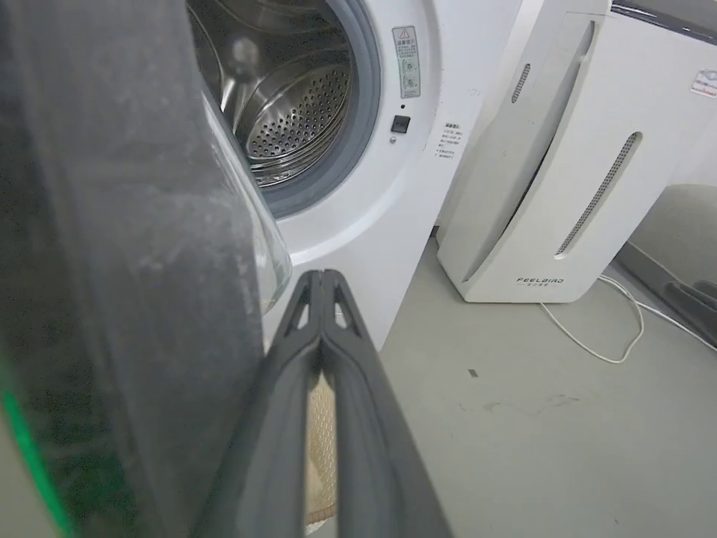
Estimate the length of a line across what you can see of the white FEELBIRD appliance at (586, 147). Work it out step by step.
True span ≈ 40.6 cm
Edge pixels: (501, 107), (665, 186)
Span in the image = √((665 - 501)² + (186 - 107)²) = 182 px
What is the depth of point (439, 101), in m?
0.45
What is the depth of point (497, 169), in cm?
85.0
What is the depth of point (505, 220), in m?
0.85
